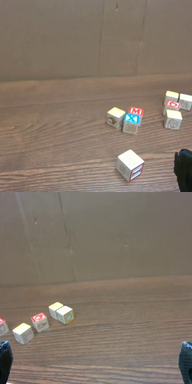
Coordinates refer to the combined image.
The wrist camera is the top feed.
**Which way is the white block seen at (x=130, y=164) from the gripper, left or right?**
Right

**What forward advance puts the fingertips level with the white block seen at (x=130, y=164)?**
12.2 centimeters

